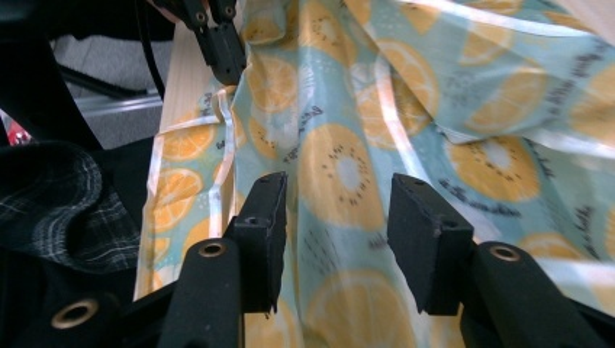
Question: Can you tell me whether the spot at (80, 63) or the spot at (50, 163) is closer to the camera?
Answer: the spot at (50, 163)

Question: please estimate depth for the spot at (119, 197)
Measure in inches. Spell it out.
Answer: eleven inches

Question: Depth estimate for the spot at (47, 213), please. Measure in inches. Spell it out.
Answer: nine inches

